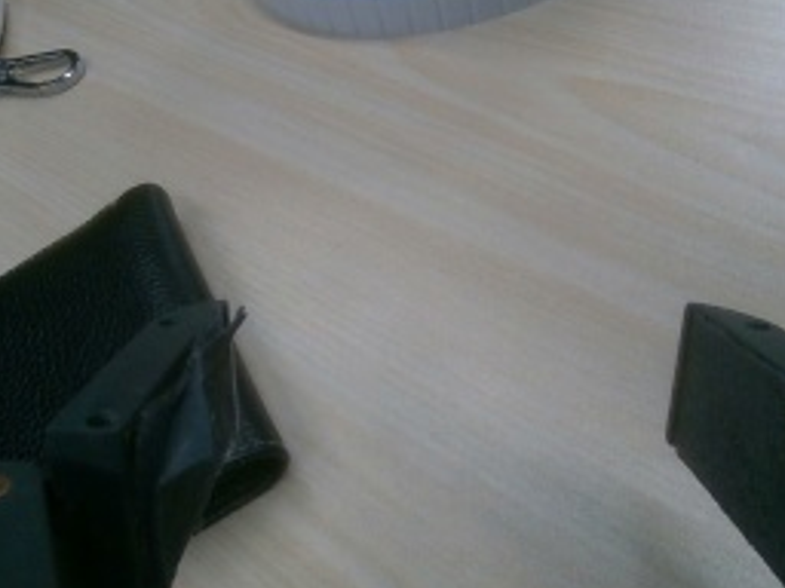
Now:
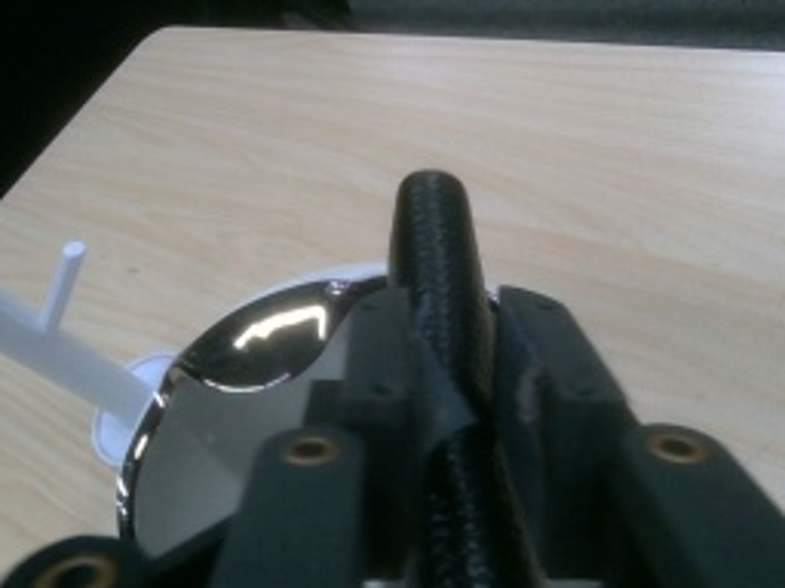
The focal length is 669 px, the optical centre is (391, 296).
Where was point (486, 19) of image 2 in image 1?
out of view
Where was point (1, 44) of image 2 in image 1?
out of view
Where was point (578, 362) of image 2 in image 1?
on the gripper
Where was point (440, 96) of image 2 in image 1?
out of view
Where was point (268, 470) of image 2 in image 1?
on the gripper
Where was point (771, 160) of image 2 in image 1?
out of view
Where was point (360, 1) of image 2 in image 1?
out of view
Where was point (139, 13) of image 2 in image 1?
out of view
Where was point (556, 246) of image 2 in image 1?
out of view
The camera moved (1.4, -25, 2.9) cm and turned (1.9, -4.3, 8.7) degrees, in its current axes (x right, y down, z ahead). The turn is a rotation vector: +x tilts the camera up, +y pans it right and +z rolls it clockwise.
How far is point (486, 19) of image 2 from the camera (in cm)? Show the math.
Same point in image 1: out of view, so can't triangulate
Depth by eye ≈ 149.9 cm
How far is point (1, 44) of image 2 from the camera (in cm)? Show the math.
Same point in image 1: out of view, so can't triangulate
Depth by eye ≈ 96.6 cm
